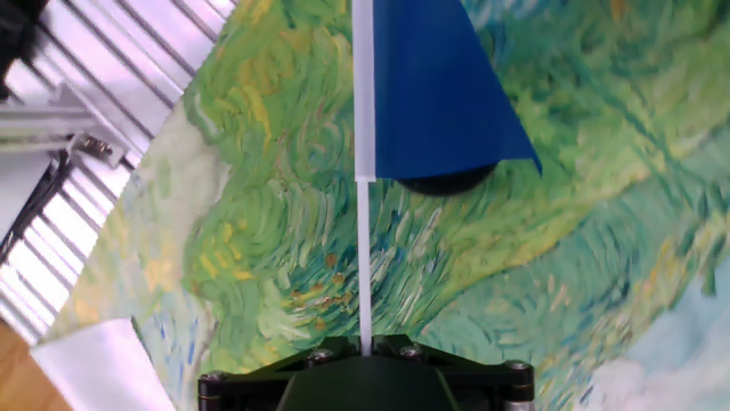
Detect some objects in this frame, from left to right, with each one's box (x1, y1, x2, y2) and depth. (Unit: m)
metal wire rack: [0, 0, 236, 345], 0.505 m
white cable connector: [0, 84, 128, 168], 0.483 m
white paper: [31, 319, 175, 411], 0.572 m
black round object: [398, 163, 498, 196], 0.364 m

